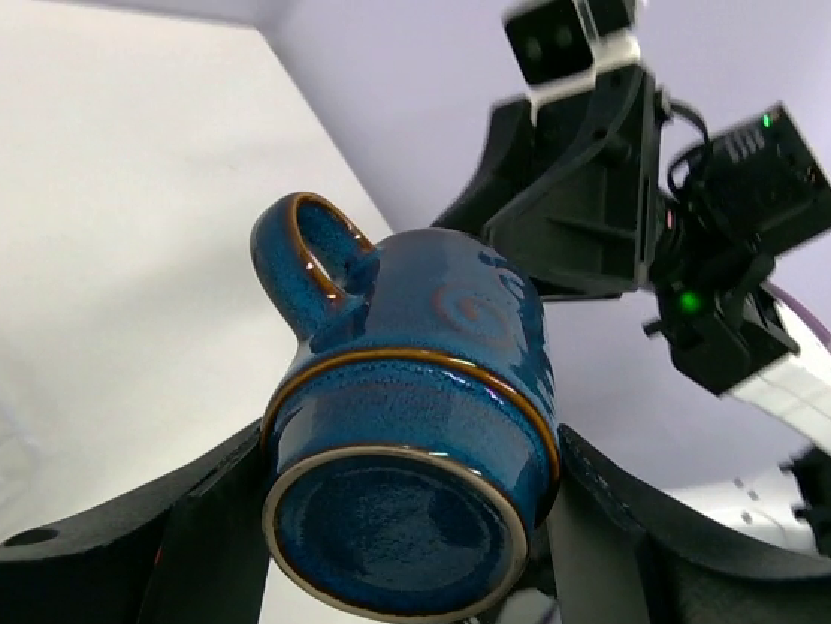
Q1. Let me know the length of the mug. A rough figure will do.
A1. Approx. 4 inches.

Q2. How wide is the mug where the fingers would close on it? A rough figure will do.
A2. Approx. 2 inches.

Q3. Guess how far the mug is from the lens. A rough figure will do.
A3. Approx. 4 inches.

